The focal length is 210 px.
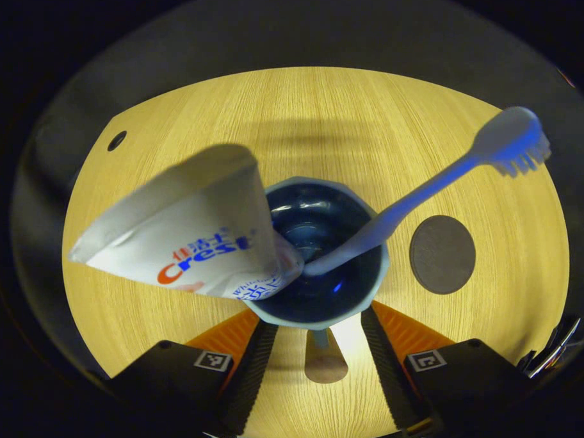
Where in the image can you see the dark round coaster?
(442, 253)

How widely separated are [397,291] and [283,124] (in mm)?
326

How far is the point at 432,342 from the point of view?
0.06 m

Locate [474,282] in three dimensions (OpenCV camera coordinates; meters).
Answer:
(0.266, 0.107, 0.199)

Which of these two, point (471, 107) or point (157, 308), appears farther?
point (471, 107)

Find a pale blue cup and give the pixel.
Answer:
(358, 297)

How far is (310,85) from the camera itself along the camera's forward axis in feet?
1.07

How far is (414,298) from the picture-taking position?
0.21 meters

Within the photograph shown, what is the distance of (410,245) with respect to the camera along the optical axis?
22.7cm

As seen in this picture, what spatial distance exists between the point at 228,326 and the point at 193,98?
519 millimetres

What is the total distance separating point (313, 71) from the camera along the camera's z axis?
1.117 ft

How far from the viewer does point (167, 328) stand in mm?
216

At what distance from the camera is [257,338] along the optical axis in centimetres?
8.3

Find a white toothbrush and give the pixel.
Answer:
[422, 189]

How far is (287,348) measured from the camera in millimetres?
203

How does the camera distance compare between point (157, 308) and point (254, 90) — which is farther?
point (254, 90)

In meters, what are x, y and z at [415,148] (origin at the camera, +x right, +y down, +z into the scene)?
(0.193, -0.131, 0.267)

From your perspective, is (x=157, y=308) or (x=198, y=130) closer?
(x=157, y=308)

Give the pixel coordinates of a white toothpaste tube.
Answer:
(186, 239)

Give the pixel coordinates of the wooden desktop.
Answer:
[321, 112]

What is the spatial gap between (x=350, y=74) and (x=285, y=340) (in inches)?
22.04

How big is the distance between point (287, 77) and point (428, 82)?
36.0cm
